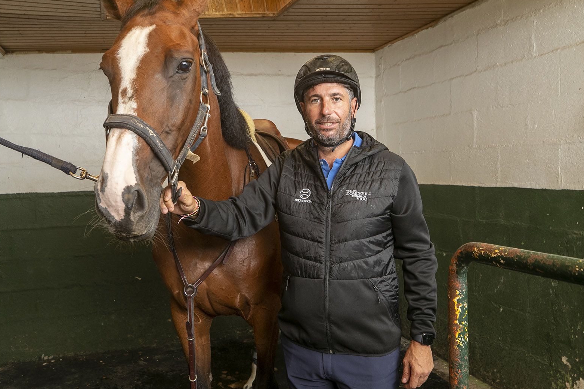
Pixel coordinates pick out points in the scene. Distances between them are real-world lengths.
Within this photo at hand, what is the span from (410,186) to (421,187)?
2163mm

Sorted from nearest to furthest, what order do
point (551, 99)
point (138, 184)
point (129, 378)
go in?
point (138, 184), point (551, 99), point (129, 378)

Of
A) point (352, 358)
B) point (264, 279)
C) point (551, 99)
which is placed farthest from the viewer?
point (551, 99)

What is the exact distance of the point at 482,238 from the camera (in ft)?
9.99

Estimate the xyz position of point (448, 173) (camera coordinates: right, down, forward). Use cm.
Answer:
(104, -14, 336)

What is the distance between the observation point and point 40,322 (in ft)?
11.7

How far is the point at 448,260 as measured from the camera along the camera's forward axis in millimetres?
3377

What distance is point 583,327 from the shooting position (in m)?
2.38

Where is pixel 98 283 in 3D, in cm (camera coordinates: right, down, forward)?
(-146, 67, 368)

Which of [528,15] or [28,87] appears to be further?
[28,87]

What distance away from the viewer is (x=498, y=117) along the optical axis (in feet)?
9.42

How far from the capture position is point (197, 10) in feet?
5.27

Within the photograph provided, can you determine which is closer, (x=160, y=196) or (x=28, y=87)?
(x=160, y=196)

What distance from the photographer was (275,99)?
403 centimetres

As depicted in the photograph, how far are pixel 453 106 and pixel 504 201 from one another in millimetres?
771

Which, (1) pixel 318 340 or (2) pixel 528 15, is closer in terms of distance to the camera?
(1) pixel 318 340

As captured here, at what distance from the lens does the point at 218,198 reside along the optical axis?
183 centimetres

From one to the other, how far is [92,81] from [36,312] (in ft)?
5.75

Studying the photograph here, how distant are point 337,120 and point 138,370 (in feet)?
8.40

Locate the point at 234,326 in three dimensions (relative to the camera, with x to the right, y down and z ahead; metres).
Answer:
(-0.46, 1.05, 3.92)

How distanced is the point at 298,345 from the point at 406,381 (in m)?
0.35

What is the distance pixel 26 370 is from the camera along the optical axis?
11.1ft

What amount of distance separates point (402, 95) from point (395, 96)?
12 cm
